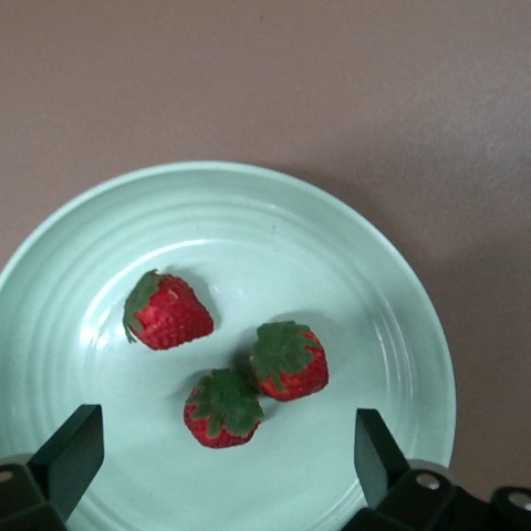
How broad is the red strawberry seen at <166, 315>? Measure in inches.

The span of the red strawberry seen at <166, 315> from edge to edge is 1.2 in.

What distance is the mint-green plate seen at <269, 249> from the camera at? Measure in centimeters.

From the viewpoint of this photo, the mint-green plate seen at <269, 249> is 18.5 cm away.

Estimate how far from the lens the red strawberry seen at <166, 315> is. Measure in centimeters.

The red strawberry seen at <166, 315> sits 16.6 cm from the camera.

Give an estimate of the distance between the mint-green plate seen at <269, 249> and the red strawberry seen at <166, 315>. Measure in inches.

Going straight from the mint-green plate seen at <269, 249> to the red strawberry seen at <166, 315> covers 2.1 in.

